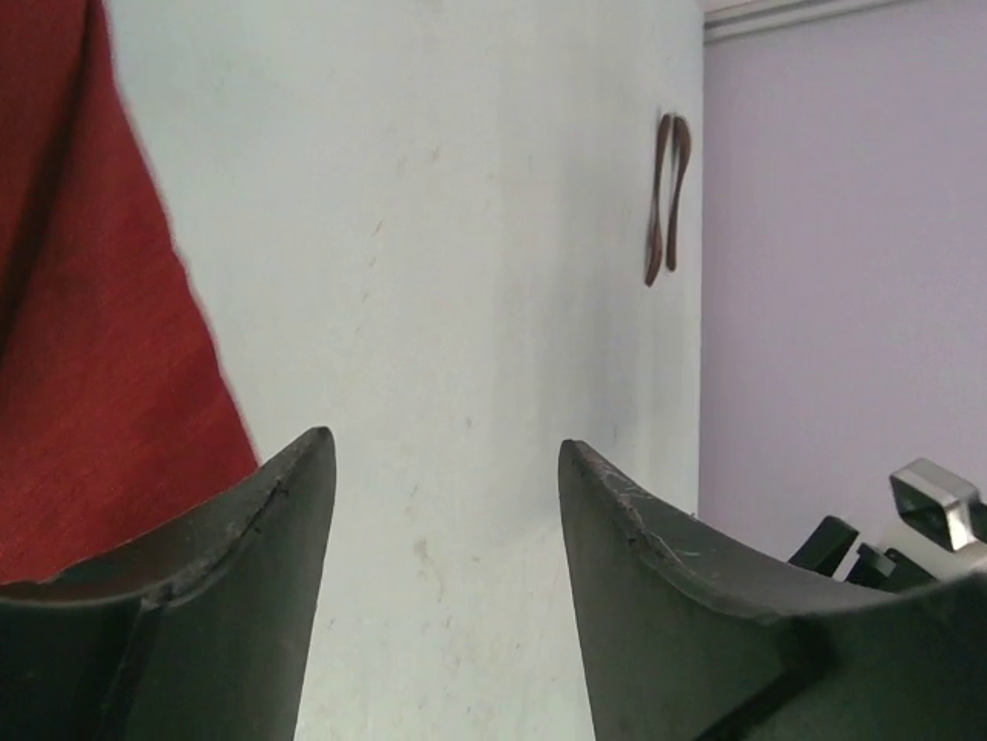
left or right from the fingertips to the dark red napkin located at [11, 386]:
Left.
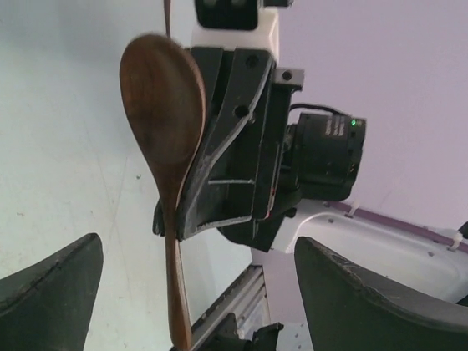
left or right from the fingertips to the brown wooden spoon located at [159, 71]:
Left.
